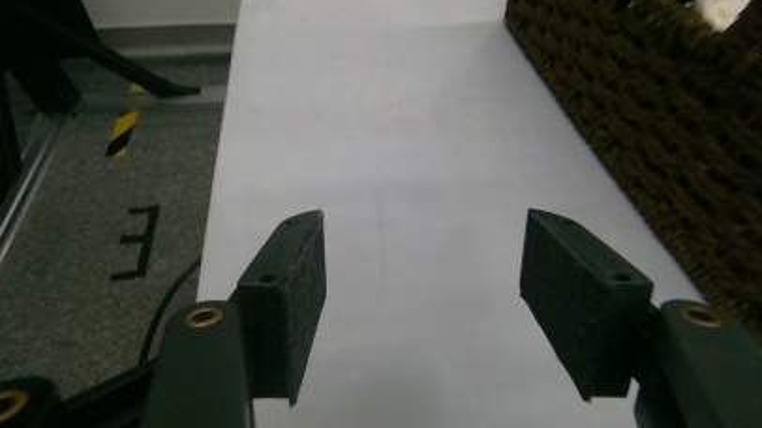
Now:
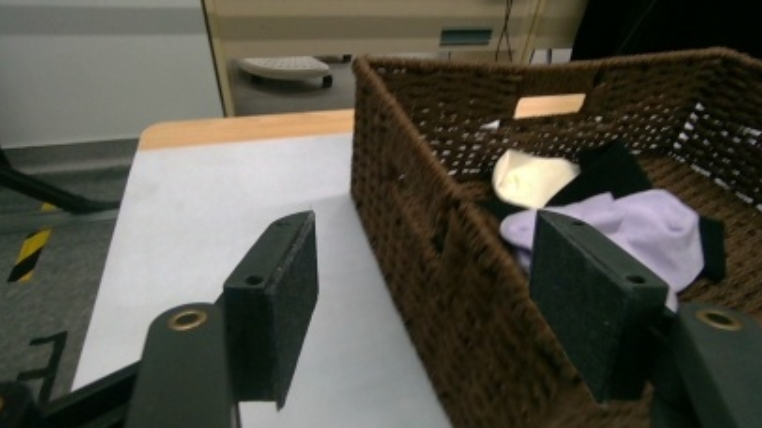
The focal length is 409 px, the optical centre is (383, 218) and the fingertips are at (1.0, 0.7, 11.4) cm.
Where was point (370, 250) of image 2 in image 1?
[537, 76]
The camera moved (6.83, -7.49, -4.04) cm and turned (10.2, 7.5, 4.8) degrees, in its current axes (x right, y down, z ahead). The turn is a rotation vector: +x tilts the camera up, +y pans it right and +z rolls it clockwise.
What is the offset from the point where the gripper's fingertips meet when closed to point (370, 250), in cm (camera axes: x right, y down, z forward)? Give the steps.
In image 1: (537, 76)
Lens distortion: small
Without the rotation = (537, 76) rotated by (-10.2, -7.5, -4.8) degrees = (465, 148)
Disparity in y = 148 - 250 = -102 px
Pixels from centre = 148 - 218 = -70 px
Depth = (focal length * move down - pixels from centre * move ahead) / disparity = (409 * (-7.49) - (-70) * (-4.04)) / (-102) = (-3063.41 - 282.8) / (-102) = -3346.21 / (-102) = 32.8 cm
Right of the camera = (x - centre x) * depth / focal length = (370 - 383) * 32.8 / 409 = -1.0 cm
Down from the camera = (y - centre y) * depth / focal length = (250 - 218) * 32.8 / 409 = 2.6 cm
Offset = (right, down, depth) - fingertips = (-1.0, 2.6, 32.8) - (1.0, 0.7, 11.4) = (-2.0, 1.9, 21.4) cm
Between the fingers? no
